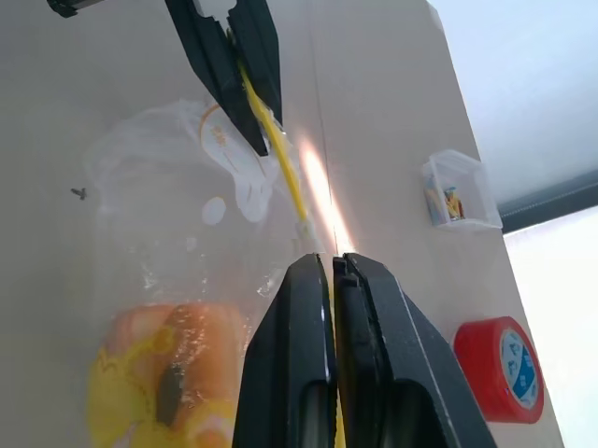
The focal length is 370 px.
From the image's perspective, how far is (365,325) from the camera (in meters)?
0.068

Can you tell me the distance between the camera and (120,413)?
158 mm

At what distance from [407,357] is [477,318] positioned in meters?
0.480

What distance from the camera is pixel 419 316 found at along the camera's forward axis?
0.067 m

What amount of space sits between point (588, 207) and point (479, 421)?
0.930 meters

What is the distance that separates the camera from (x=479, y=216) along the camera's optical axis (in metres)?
0.507

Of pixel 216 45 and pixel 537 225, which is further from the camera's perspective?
pixel 537 225

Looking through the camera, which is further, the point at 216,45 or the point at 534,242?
the point at 534,242

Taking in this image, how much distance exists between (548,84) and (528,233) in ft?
1.109

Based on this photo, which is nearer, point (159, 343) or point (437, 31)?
point (159, 343)

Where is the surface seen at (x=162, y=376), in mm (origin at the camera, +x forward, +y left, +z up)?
(163, 58, -68)

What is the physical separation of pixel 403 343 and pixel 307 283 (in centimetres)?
2.3

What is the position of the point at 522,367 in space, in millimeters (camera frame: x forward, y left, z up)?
(414, -262, -165)

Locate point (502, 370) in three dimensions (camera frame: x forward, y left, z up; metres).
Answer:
(0.380, -0.219, -0.154)

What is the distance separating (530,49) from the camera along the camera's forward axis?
0.829 m

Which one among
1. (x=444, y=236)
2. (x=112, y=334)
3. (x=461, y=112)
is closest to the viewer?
(x=112, y=334)

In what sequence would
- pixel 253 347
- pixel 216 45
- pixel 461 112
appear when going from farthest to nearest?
pixel 461 112 → pixel 216 45 → pixel 253 347

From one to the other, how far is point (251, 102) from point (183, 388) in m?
0.126

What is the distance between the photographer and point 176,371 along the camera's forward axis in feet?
0.539

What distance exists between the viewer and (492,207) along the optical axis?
504mm

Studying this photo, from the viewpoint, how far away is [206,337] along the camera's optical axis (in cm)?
17.5

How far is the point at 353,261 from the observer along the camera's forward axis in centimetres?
8.5

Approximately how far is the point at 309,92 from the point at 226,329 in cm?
29.4
